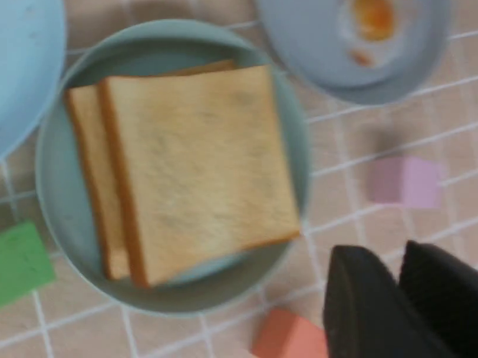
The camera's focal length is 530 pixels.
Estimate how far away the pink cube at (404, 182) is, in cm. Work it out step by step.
Real size ≈ 3.6 cm
Opposite edges: (403, 205), (406, 156)
Size in the image = √((406 - 403)² + (205 - 156)²) = 49 px
Depth = focal length · real size / size in the image = 530 · 3.6 / 49 = 38.9 cm
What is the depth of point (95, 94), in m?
0.306
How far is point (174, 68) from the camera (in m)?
0.355
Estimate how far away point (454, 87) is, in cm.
46.1
